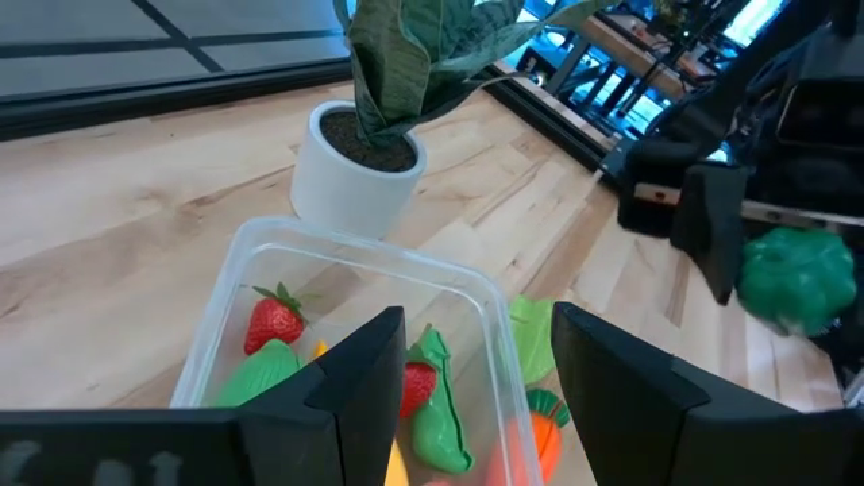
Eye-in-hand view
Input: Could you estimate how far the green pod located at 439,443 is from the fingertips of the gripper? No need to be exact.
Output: 163 mm
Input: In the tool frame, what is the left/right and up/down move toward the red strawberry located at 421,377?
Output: 19 mm to the left; 105 mm down
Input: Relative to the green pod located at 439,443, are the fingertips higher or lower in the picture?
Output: higher
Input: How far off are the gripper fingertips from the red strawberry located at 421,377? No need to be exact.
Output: 161 mm
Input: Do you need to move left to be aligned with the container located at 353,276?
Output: yes
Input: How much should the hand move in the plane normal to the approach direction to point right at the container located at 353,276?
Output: 63 mm to the left; 56 mm down
